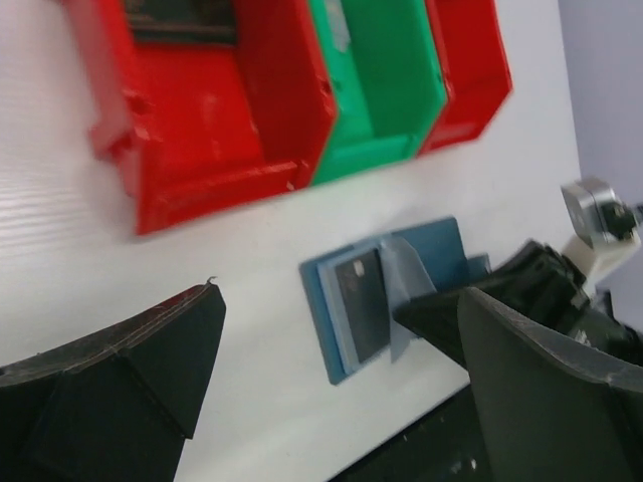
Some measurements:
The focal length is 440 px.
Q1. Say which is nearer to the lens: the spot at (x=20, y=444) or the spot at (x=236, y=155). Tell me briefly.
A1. Should be the spot at (x=20, y=444).

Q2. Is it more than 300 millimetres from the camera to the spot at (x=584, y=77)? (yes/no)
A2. Yes

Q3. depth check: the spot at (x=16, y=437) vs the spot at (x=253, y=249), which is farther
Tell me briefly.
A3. The spot at (x=253, y=249), by depth.

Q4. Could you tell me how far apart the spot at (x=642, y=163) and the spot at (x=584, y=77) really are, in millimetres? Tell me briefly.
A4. Around 177 millimetres.

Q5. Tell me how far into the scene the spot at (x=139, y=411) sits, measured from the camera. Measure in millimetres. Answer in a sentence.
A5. The depth is 96 millimetres.

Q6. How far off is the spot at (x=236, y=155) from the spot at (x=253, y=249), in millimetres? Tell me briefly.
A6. Around 66 millimetres.

